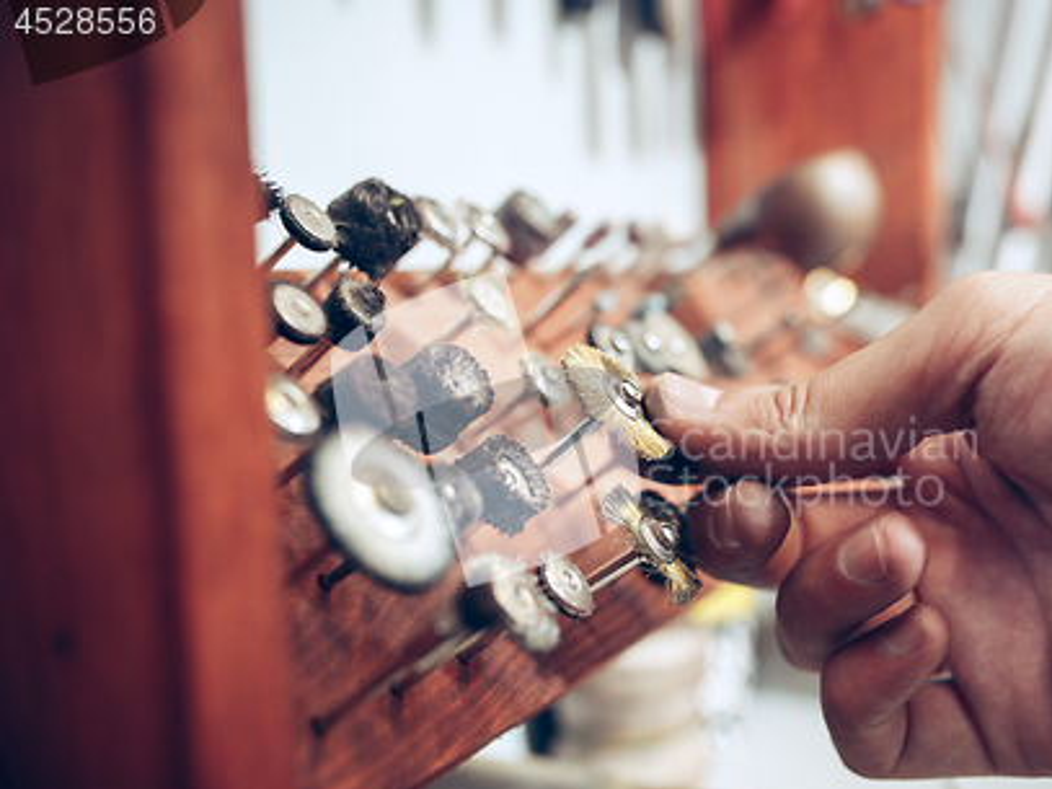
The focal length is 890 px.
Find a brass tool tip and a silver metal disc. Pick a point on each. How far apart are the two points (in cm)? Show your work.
Brass tool tip: pixel (613, 399), depth ≈ 14.9 cm
Silver metal disc: pixel (381, 510), depth ≈ 12.1 cm
Gap in the image plane ≈ 3.4 cm
Depth gap = 14.9 − 12.1 = 2.8 cm
Total distance = √(gap in the image plane² + depth gap²) = √(3.4² + 2.8²) = 4.4 cm
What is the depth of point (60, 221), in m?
0.093
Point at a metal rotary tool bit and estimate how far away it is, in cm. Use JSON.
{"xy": [471, 629], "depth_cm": 12.8}
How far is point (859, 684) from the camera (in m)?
0.174
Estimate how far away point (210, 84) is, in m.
0.093
